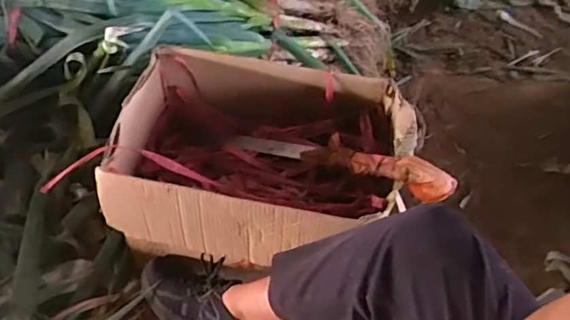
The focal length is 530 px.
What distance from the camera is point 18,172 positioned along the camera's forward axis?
98.3cm

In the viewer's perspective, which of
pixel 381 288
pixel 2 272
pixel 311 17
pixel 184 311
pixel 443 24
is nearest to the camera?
pixel 381 288

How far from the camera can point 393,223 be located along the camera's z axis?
0.558 metres

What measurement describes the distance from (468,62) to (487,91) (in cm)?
36.0

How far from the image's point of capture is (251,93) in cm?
93.8

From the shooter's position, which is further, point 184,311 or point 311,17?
point 311,17

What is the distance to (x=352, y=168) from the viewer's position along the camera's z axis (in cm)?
79.5

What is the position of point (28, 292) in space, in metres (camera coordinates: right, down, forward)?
(-0.422, 0.218, 0.858)

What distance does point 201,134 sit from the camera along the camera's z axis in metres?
1.003

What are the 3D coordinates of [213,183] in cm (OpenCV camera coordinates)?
(-11.3, 3.7, 82.7)

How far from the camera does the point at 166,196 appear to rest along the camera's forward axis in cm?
72.3

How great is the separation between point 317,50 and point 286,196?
0.479 m

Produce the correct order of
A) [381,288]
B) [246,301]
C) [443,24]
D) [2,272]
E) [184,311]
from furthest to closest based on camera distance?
[443,24] → [2,272] → [184,311] → [246,301] → [381,288]

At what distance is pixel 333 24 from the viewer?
1.159 metres

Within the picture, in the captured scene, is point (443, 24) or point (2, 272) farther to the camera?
point (443, 24)

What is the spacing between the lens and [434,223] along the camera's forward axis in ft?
1.766

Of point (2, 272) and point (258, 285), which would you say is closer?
point (258, 285)

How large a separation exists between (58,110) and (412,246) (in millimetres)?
780

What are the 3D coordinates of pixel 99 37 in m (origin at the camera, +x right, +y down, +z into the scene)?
(-0.328, -0.217, 0.924)

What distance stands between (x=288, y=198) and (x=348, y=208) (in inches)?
3.59

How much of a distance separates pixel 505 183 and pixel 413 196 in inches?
17.36

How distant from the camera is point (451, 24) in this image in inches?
59.88

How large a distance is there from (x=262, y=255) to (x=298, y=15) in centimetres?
59.2
